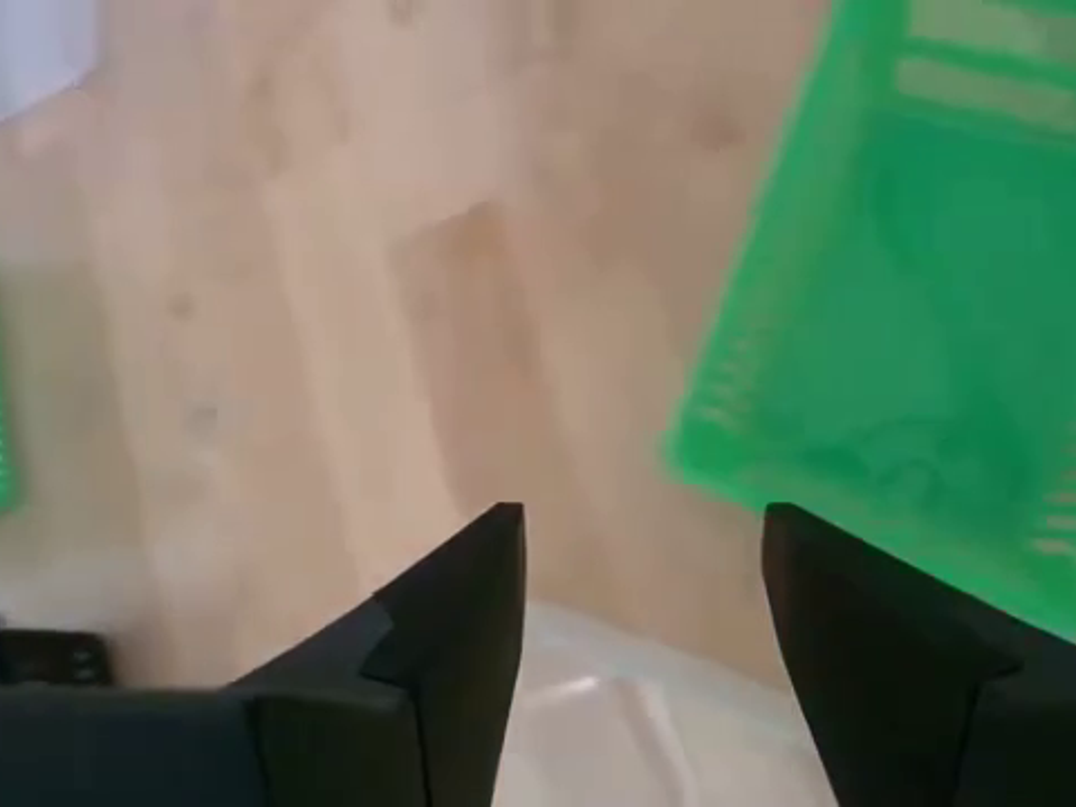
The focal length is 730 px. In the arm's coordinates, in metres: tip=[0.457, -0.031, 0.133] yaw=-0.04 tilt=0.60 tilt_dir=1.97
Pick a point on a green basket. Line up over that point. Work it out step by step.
Green basket: at (967, 382)
Spot straight below the gripper: (731, 540)
Gap right in the picture ≈ 0.072 m
Gap up in the picture ≈ 0.047 m
Picture right, in the arm's axes = (cos(yaw), sin(yaw)) = (cos(-0.04), sin(-0.04)) = (0.999, -0.040)
Picture up, in the arm's axes = (-sin(yaw), cos(yaw)) = (0.040, 0.999)
Move = gap right · picture right + gap up · picture up = 0.072 · (0.999, -0.040) + 0.047 · (0.040, 0.999) = (0.074, 0.044) m
New position = tip + move = (0.457, -0.031) + (0.074, 0.044) = (0.531, 0.013) m
Distance to move = √(0.074² + 0.044²) = 0.086 m
Lined up already (within 0.02 m)? 0.086 ≥ 0.02, so no
